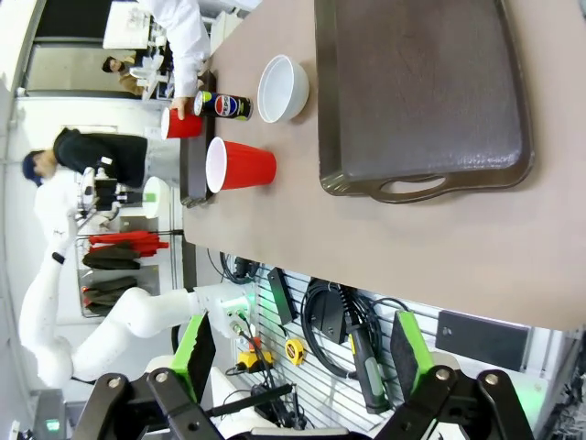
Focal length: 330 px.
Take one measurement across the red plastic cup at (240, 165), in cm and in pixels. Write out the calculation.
Physical size ≈ 13.1 cm
Opposite edges: (206, 165), (276, 165)
Size in pixels = 276 - 206 = 70 px
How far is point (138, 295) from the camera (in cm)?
88.6
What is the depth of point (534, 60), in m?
0.219
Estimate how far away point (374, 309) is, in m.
0.605
